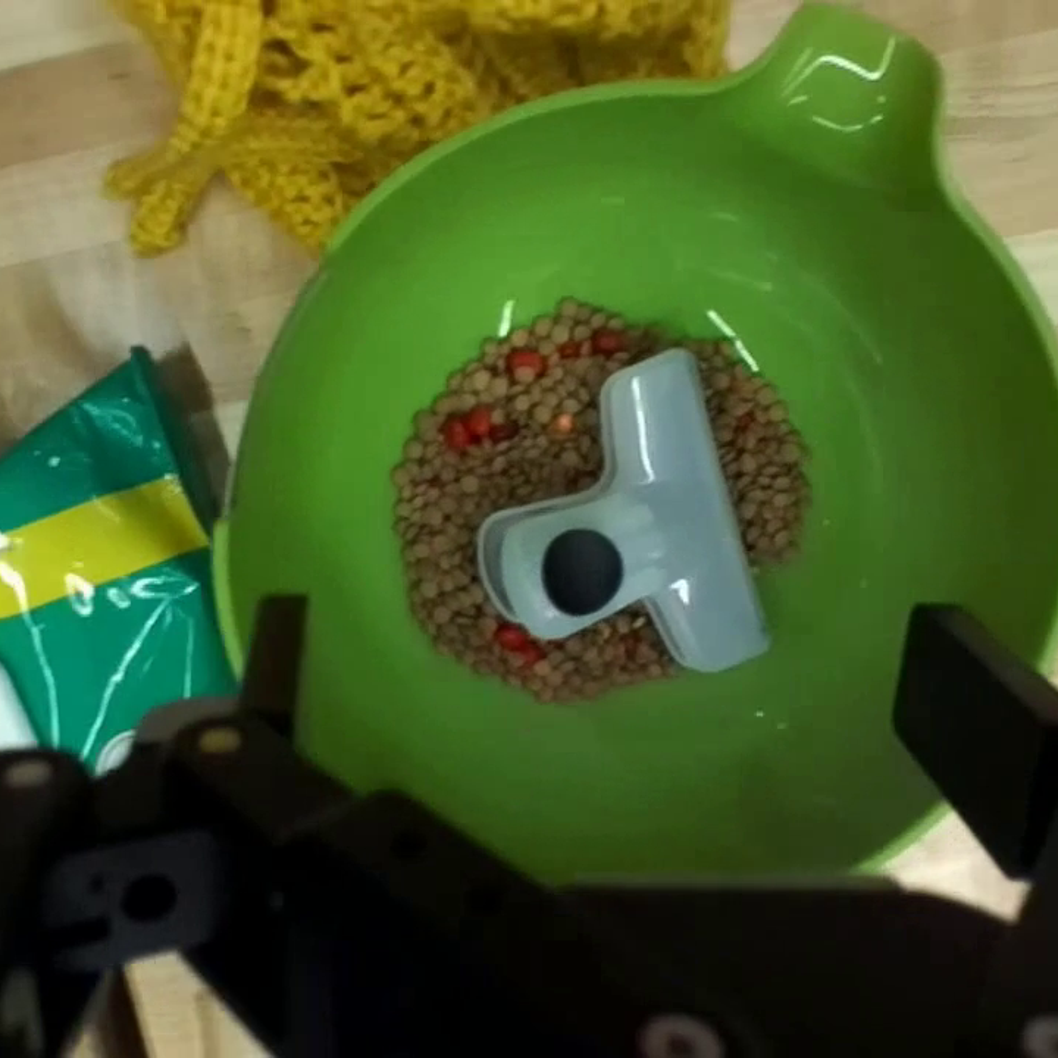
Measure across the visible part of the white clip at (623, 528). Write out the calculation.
Actual size ≈ 7.1 cm
Edges: (478, 565), (730, 501)
Apparent size = sqrt((730 - 478)^2 + (565 - 501)^2) = 260 px
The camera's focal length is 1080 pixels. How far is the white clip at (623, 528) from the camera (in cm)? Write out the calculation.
Distance from the camera = focal length * actual size / apparent size = 1080 * 7.1 / 260 = 29.5 cm
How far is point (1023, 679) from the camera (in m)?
0.133
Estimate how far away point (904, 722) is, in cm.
16.0
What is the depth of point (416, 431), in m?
0.307
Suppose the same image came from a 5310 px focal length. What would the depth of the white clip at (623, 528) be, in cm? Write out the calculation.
Distance from the camera = focal length * actual size / apparent size = 5310 * 7.1 / 260 = 145.0 cm
